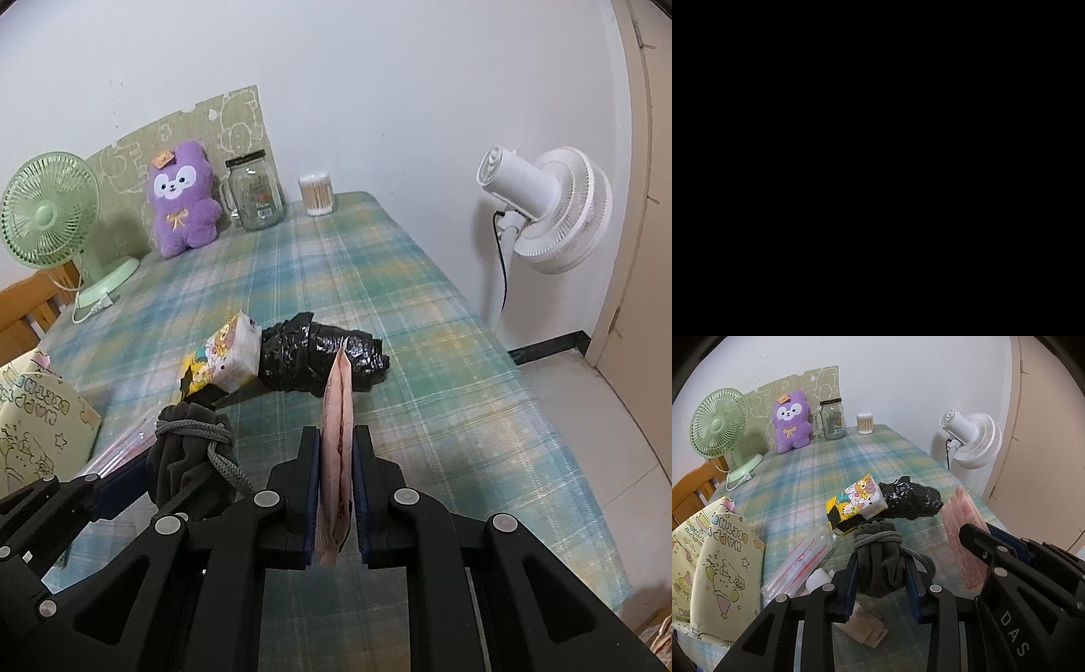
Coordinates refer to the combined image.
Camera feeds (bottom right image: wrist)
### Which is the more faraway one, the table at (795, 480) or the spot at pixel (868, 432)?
It would be the spot at pixel (868, 432).

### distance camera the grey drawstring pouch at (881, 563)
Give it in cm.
Close to 10.5 centimetres.

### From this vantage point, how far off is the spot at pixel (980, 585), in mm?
Estimated at 100 millimetres.

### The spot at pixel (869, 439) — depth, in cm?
44.8 centimetres, roughly.

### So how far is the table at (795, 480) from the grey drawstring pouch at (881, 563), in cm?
Approximately 28.9 centimetres.

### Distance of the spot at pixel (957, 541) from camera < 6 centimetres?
No.

